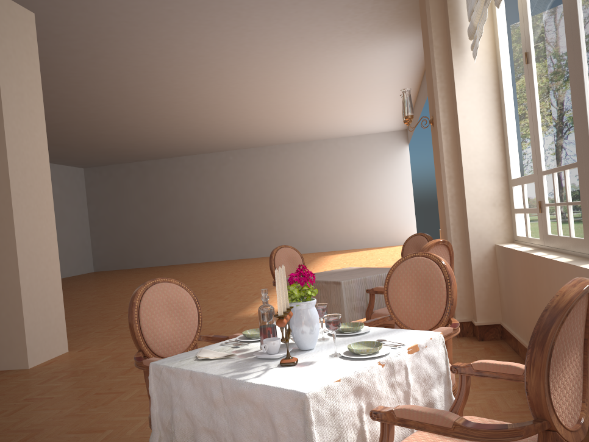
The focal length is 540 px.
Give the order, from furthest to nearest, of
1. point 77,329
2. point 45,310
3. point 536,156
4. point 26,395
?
1. point 77,329
2. point 45,310
3. point 26,395
4. point 536,156

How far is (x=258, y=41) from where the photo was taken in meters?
8.44

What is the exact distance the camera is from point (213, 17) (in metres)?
7.35

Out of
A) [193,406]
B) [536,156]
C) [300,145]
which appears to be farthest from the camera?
[300,145]

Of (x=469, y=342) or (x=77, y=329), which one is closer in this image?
(x=469, y=342)

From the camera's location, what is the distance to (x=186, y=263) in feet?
66.3

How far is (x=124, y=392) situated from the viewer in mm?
4005

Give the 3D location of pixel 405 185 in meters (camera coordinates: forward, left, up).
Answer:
(18.90, -3.87, 1.26)

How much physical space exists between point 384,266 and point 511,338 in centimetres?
756

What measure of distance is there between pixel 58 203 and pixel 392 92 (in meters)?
12.5

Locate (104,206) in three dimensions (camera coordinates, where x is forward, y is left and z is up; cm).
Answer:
(2069, 726, 56)

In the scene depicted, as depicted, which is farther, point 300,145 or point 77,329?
point 300,145

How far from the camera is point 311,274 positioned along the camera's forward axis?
1.92 m

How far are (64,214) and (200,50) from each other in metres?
12.8

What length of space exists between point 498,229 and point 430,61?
1.58 metres

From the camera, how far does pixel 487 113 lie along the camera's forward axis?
14.7 ft

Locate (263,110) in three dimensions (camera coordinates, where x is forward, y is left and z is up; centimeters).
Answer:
(1347, 76, 275)

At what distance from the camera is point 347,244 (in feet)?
63.1

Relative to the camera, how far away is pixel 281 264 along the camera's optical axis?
513 cm

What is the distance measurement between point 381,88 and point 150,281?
10.6m

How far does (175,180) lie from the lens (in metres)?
20.2

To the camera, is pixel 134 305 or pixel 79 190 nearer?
pixel 134 305

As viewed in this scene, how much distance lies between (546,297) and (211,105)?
1038 centimetres
